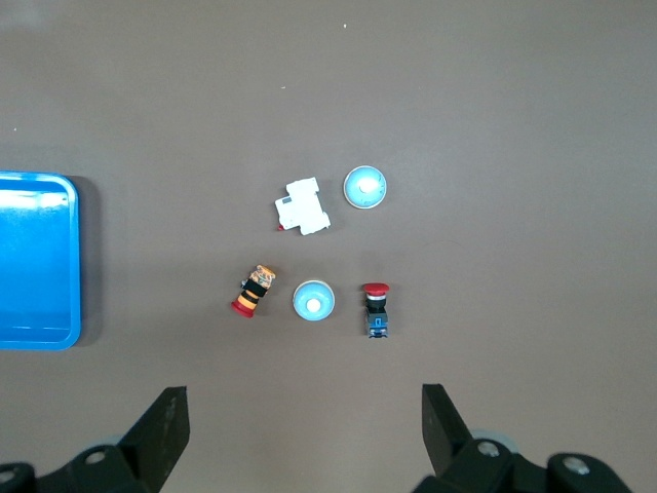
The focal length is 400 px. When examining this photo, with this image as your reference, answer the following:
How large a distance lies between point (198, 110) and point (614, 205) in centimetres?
65.7

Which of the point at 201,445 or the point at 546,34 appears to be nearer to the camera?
the point at 546,34

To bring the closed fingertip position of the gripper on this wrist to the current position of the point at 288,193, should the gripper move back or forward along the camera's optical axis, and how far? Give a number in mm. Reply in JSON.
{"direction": "forward", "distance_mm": 442}

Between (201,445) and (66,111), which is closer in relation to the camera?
(66,111)

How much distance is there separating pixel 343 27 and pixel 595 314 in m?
0.60

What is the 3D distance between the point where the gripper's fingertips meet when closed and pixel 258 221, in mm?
468

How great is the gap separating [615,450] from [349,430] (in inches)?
17.54

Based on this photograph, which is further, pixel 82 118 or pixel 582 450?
pixel 582 450

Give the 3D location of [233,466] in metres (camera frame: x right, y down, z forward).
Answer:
(-0.160, 0.360, 0.649)

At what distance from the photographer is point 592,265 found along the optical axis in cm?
62.5

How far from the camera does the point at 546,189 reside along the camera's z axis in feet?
2.01

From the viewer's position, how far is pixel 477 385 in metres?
0.64

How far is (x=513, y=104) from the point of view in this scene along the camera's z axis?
0.60m

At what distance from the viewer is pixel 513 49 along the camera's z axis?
590 mm

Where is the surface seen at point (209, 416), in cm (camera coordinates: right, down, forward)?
(-19.6, 27.2, 63.9)

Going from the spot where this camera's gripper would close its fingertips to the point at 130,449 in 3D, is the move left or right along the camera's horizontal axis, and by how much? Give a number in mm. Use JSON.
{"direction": "left", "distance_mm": 47}

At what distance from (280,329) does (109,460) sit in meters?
0.53

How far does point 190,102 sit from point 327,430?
1.829 ft

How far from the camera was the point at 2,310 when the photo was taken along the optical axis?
0.61 m

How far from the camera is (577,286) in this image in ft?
2.06

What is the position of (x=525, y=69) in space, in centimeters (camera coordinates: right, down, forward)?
(29.3, -26.9, 59.3)

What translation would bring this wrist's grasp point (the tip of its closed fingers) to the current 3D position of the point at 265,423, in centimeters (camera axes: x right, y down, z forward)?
(-9.6, 22.5, 47.9)

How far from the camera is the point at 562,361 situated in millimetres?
640

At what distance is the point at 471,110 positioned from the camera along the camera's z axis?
59.8cm

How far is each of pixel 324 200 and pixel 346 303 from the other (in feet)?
0.54
